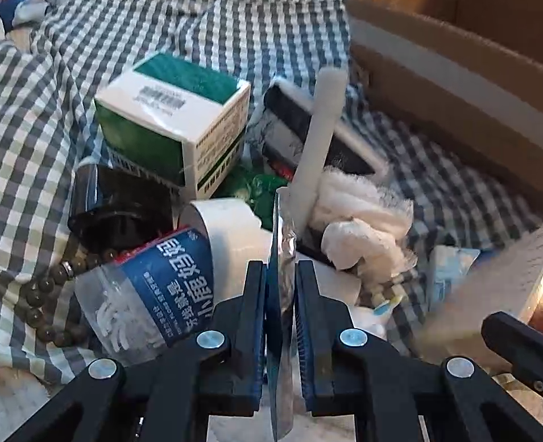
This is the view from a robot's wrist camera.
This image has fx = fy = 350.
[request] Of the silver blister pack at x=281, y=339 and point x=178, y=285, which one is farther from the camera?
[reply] point x=178, y=285
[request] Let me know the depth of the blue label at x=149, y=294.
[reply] 15.6 centimeters
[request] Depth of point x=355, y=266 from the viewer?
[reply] 23.9 centimeters
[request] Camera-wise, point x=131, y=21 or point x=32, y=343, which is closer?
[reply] point x=32, y=343
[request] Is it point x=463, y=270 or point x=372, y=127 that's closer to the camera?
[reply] point x=463, y=270
